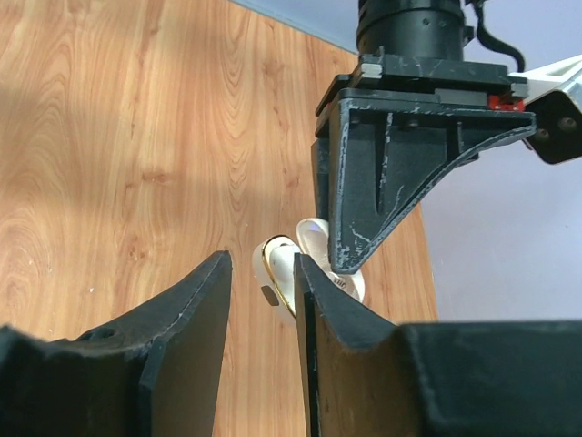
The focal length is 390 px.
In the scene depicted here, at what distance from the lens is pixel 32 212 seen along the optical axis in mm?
360

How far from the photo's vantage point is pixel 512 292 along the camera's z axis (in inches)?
19.41

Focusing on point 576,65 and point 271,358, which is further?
point 271,358

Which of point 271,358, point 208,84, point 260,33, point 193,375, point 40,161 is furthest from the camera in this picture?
point 260,33

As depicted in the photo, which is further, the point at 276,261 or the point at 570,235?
the point at 570,235

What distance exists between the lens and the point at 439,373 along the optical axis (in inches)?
1.25

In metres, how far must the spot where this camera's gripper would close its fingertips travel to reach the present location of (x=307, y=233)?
0.057

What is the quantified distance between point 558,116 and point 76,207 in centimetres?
40.0

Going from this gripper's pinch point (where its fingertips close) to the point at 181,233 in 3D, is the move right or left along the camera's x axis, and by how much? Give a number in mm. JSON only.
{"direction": "left", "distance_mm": 110}

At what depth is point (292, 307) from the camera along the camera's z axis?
19.8 centimetres

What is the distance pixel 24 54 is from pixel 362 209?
16.75 inches

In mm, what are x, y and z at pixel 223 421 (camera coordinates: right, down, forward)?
(-67, 200, 384)

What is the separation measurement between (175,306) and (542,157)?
24.2cm

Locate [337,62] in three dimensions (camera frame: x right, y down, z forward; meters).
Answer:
(0.080, -0.268, 0.672)

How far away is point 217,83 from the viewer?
52.6 cm

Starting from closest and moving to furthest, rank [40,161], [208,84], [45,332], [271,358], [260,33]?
[45,332] → [40,161] → [271,358] → [208,84] → [260,33]

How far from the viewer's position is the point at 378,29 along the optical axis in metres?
0.207

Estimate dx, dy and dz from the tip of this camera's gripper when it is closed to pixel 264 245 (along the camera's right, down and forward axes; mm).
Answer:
(-3, -3, 51)

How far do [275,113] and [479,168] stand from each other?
0.988ft

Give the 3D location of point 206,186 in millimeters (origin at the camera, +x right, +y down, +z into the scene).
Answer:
(-101, -39, 464)

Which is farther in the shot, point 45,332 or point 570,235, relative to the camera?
point 570,235

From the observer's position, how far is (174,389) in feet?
0.244

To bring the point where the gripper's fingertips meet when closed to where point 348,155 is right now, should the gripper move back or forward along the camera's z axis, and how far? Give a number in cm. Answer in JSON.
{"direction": "forward", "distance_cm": 4.2}

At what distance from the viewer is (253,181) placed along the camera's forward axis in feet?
1.639

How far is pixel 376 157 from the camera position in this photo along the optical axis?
7.62 inches

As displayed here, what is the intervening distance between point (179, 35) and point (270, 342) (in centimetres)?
41.5

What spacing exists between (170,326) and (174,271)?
0.346 metres
